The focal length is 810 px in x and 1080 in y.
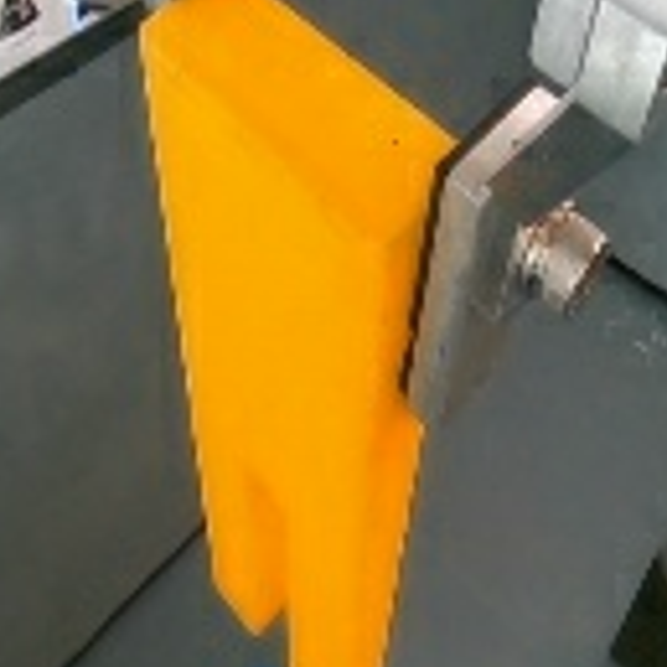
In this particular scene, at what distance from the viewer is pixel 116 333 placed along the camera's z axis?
45.5 centimetres

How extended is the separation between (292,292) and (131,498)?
13.72 inches

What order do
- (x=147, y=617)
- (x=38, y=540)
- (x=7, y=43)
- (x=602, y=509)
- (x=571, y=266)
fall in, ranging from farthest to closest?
1. (x=7, y=43)
2. (x=602, y=509)
3. (x=147, y=617)
4. (x=38, y=540)
5. (x=571, y=266)

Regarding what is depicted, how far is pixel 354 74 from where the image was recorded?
12.9 centimetres

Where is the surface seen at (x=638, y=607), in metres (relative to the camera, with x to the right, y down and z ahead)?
(0.159, 0.108, 0.428)

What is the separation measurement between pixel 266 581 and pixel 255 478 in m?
0.046

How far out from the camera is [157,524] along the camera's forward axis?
0.462m

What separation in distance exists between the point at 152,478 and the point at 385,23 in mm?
295

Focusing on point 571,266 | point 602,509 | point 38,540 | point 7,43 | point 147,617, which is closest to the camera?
point 571,266

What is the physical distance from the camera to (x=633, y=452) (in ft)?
1.774

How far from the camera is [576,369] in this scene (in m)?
0.578

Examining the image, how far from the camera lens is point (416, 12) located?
1.990ft

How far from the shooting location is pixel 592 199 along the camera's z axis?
0.646 metres

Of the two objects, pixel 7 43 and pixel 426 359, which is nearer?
pixel 426 359

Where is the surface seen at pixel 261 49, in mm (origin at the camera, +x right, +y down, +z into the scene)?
(-12, -34, 131)

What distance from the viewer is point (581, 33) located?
103 mm

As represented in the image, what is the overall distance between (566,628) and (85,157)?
1.111 ft

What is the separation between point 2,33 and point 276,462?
50.8 centimetres

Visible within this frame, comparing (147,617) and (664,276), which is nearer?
(147,617)

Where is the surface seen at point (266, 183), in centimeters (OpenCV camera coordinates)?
(-1.0, -1.7, 12.3)

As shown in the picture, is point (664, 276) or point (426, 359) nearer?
point (426, 359)

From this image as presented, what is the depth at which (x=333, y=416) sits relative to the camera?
13.9 cm

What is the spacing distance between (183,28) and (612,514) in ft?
1.459
